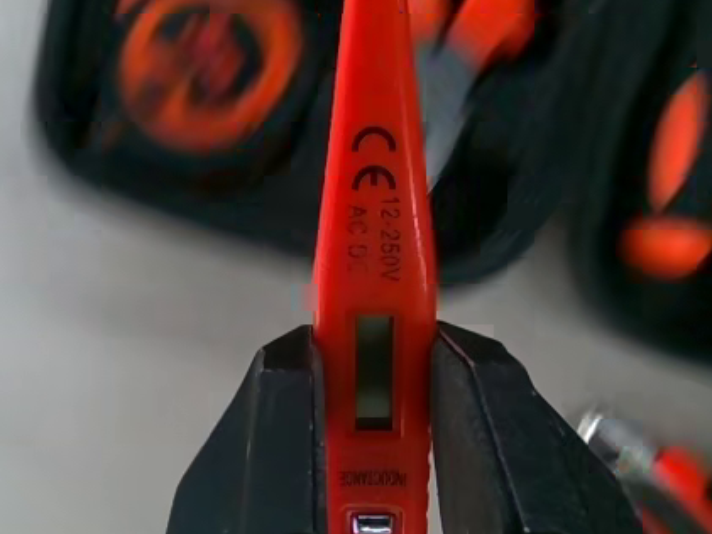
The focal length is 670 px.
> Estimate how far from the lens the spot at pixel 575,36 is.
It's about 16.9 cm away.
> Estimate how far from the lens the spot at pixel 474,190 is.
It's about 16.7 cm away.
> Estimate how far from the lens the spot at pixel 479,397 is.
It's about 7.5 cm away.
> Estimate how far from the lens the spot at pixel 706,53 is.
It's about 17.0 cm away.
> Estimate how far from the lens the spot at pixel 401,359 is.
It's about 9.1 cm away.
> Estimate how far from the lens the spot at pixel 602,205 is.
It's about 17.0 cm away.
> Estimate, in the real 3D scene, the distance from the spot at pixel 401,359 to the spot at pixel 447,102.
Around 9.5 cm, point to point.
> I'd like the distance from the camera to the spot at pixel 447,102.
16.9 cm.
